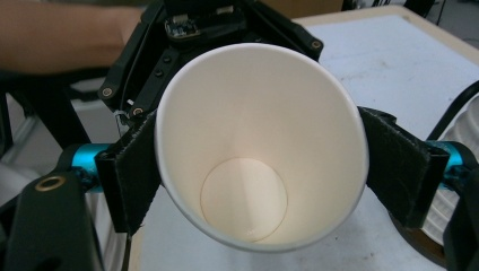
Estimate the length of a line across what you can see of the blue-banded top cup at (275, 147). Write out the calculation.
Actual size ≈ 7.4 cm
Endpoints: (155, 147), (366, 147)
Apparent size = 366 − 155 = 211 px
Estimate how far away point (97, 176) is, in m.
0.075
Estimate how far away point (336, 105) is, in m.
0.093
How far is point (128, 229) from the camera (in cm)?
7.4
